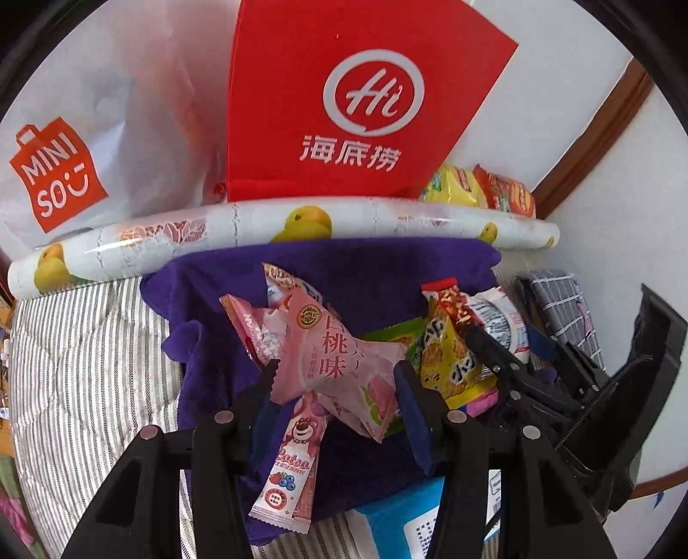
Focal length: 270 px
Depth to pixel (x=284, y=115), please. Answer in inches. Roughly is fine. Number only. 7
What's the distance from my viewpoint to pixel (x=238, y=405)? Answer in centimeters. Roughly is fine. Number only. 8
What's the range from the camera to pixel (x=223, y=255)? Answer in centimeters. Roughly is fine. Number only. 19
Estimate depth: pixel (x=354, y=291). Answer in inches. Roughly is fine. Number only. 10
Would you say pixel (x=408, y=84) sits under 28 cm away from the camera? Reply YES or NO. YES
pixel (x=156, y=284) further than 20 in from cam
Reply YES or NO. NO
